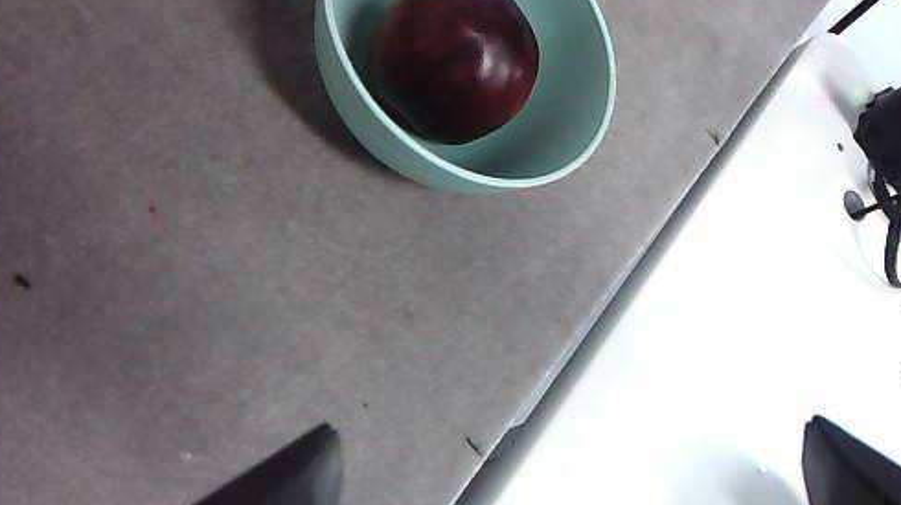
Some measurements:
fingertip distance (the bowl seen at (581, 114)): 0.23 m
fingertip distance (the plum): 0.20 m
